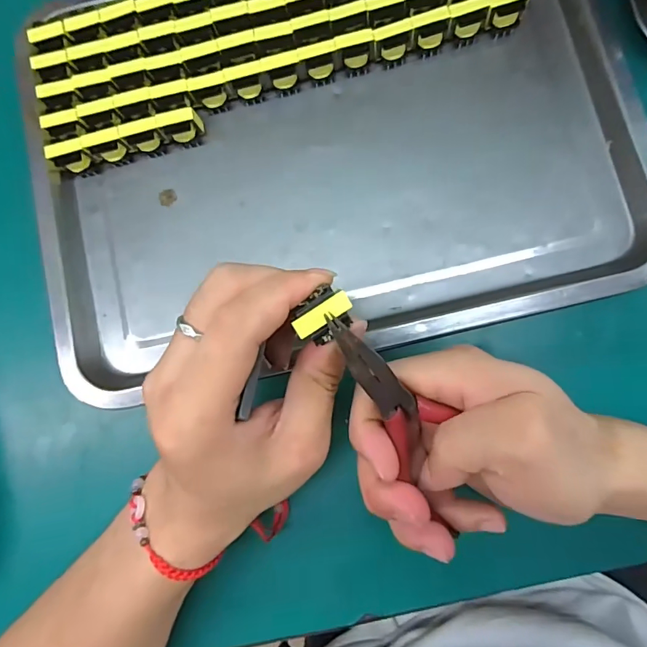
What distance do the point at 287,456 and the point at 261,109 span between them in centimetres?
23.2

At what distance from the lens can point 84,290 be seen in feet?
0.961

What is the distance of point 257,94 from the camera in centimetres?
28.8

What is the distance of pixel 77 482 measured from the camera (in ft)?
1.002

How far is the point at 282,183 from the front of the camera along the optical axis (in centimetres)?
29.3

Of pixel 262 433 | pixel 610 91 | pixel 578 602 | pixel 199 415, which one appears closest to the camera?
pixel 199 415

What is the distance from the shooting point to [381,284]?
0.274 m

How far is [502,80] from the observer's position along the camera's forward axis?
27.3cm

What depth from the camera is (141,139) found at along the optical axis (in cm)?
28.4

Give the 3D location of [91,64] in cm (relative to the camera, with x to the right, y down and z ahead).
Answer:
(-15.2, -17.2, 29.0)

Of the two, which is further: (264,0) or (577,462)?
(264,0)

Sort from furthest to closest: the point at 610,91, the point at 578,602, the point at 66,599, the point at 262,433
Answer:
1. the point at 578,602
2. the point at 610,91
3. the point at 66,599
4. the point at 262,433

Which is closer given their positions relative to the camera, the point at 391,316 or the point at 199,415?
the point at 199,415

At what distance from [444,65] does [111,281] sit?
0.869 feet

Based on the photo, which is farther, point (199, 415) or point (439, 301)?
point (439, 301)

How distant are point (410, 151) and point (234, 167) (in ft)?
0.389

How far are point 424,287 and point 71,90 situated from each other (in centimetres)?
26.1

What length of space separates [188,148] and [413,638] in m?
0.424

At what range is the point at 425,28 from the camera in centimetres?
26.2

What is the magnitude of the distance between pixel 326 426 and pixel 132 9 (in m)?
0.295

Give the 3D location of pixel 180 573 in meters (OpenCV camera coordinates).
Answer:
(-0.065, 0.113, 0.211)

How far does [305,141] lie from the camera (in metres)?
0.293

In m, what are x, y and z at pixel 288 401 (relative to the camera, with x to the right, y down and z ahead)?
(-0.014, 0.031, 0.184)
